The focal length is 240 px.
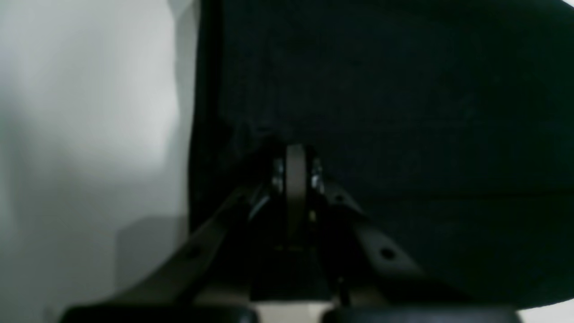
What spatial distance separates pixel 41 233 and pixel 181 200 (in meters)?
0.084

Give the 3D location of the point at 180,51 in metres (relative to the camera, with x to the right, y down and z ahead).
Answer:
(-0.059, -0.059, 0.128)

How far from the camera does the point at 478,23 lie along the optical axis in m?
0.129

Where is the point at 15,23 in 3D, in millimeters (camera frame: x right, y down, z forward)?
(-158, -81, 134)

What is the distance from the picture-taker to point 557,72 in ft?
0.432

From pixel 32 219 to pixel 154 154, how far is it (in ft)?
0.264

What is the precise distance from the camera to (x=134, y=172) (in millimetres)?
128

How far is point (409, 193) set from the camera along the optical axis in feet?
0.441

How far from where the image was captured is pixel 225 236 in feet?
0.227

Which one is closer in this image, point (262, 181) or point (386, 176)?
point (262, 181)

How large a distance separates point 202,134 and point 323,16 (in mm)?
89

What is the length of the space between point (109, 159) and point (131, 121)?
2.4cm

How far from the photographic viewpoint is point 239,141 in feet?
0.422

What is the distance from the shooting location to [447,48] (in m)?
0.132

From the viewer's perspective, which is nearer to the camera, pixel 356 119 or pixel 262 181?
pixel 262 181

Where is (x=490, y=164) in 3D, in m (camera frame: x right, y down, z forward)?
(0.113, 0.000, 0.137)

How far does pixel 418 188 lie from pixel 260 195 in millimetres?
94

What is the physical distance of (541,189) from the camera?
0.441ft

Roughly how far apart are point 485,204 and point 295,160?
0.115m

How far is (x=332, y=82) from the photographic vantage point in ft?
0.437
